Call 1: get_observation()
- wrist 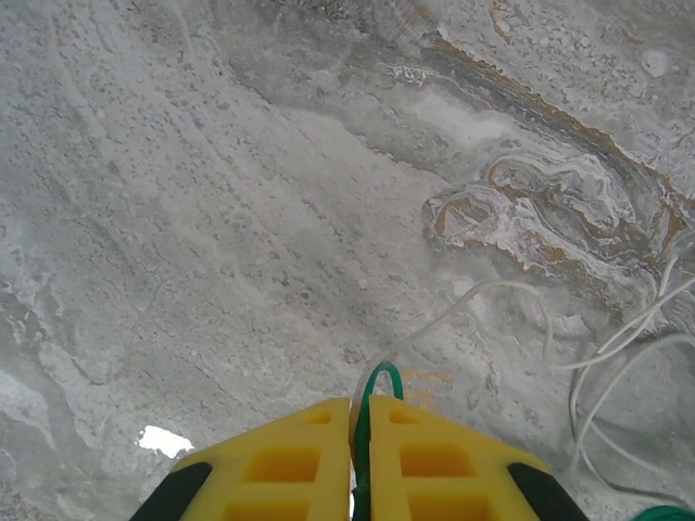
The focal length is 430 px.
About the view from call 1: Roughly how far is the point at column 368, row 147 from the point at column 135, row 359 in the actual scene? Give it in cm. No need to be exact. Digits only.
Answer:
11
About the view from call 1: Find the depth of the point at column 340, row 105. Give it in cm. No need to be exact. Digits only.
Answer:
15
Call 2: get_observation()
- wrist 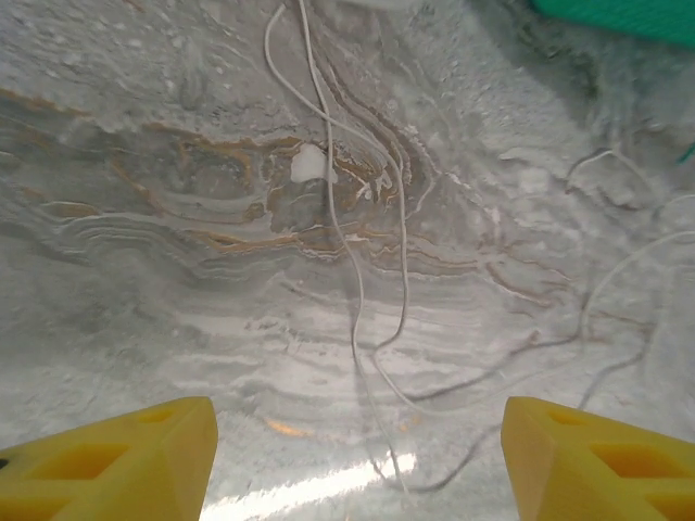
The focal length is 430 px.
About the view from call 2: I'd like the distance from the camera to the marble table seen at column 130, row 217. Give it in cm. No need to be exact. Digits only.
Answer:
16
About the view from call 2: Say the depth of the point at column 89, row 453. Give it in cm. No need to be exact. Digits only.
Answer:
7
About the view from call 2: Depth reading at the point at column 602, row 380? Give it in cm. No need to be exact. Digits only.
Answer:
25
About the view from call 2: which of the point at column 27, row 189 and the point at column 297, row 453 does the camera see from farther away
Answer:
point at column 297, row 453
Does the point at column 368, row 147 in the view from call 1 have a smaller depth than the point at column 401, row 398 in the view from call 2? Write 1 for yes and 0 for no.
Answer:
1
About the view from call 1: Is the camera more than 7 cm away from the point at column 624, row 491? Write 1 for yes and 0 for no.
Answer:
1
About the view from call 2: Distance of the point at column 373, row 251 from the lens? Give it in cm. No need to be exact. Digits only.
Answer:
20
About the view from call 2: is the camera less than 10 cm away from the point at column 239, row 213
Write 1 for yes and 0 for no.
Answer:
0
